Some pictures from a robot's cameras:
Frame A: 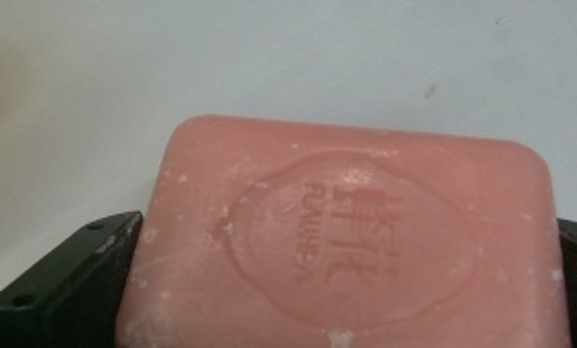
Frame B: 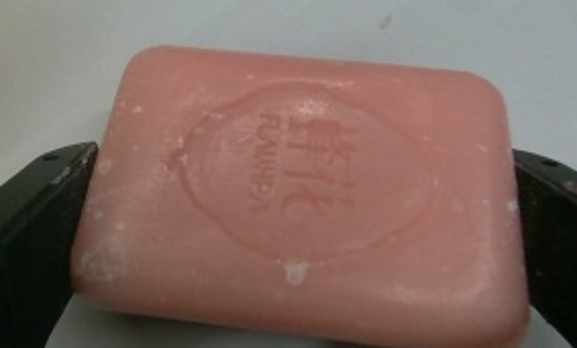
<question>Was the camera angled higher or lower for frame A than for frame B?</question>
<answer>Higher.</answer>
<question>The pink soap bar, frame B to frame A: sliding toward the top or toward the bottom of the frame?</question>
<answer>Toward the bottom.</answer>
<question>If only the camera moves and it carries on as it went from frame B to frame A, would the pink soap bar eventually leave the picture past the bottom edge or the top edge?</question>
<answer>The bottom edge.</answer>
